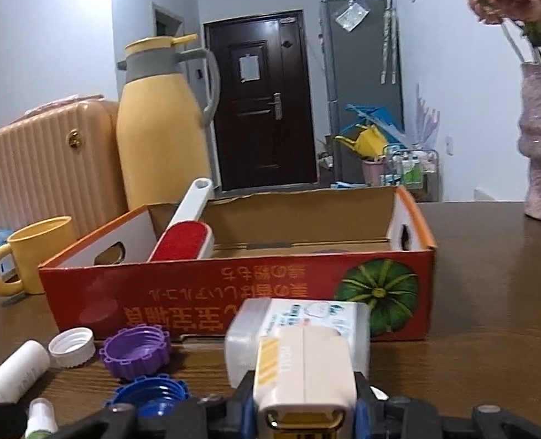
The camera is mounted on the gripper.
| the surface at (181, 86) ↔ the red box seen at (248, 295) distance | 42.1 centimeters |
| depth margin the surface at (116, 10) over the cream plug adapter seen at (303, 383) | 254.0 centimeters |
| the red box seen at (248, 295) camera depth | 28.9 centimeters |
